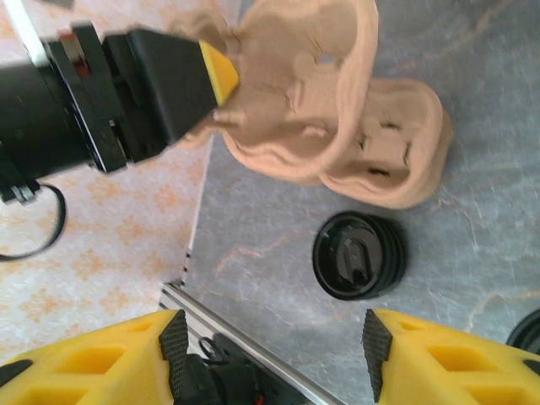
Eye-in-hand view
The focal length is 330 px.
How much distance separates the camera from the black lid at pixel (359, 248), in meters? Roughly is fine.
0.34 meters
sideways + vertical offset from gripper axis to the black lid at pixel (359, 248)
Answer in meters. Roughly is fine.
right: 0.09 meters, down: 0.12 meters
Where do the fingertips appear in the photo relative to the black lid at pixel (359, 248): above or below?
below
